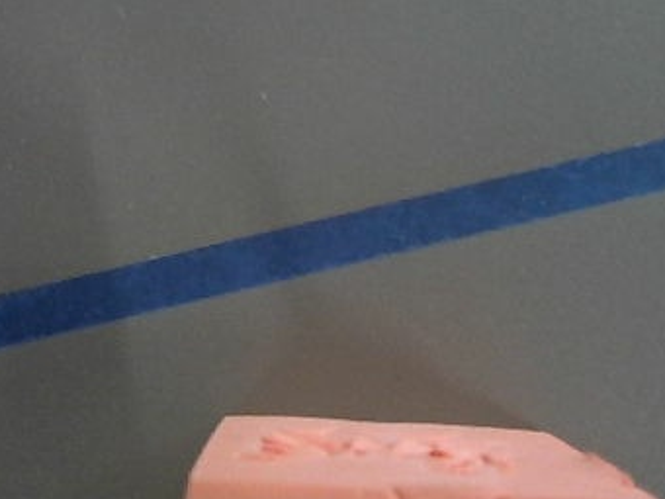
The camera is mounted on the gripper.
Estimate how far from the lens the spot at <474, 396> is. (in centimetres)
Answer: 17.5
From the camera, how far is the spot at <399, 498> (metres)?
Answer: 0.115
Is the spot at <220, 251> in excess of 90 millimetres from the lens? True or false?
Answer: true
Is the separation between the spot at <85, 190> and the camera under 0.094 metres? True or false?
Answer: false
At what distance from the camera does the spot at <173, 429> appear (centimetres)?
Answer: 17.2
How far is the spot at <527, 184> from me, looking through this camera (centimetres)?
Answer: 17.7
